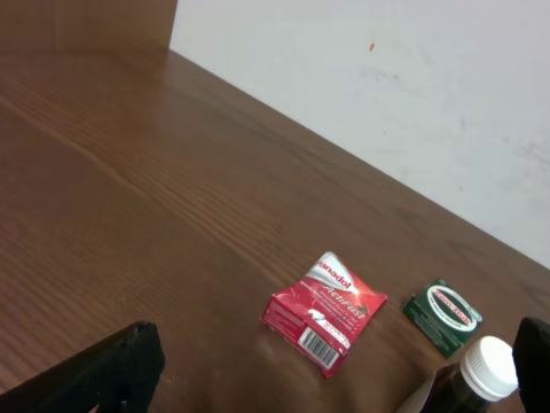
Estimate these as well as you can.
If the arm reached for the image centre instead of the white cap at (488, 365), which way would it need to shift to reach the white cap at (488, 365), left or right?
(A) left
(B) right
-> (B) right
If someone said the camera shows the bottle at (468, 384) on the gripper's left, would you disagree or agree?
(A) agree
(B) disagree
-> (B) disagree
Suppose the image is cut in two down the middle and only the right piece is saved. Is the bottle at (468, 384) in the saved piece?
(A) yes
(B) no
-> (A) yes
